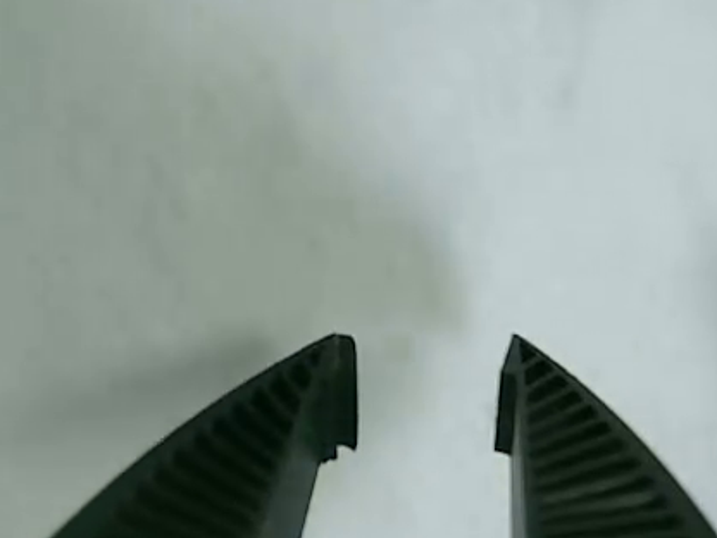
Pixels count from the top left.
Report the depth value at the point at (600, 278). Round it.

6 inches

Taking depth into account, what's the distance between the point at (240, 228) and the point at (633, 271)? Round it.

3 inches

what is distance of the white tabletop located at (352, 45) to the camera
Round it.

5 inches

What's nearer the camera in this picture, the point at (583, 99) or the point at (292, 426)?

the point at (292, 426)

What is the depth value of the point at (240, 228)? Round it.

5 inches

Tell me how far into the scene the point at (633, 271) sits, measured from the camera. Round it.

6 inches

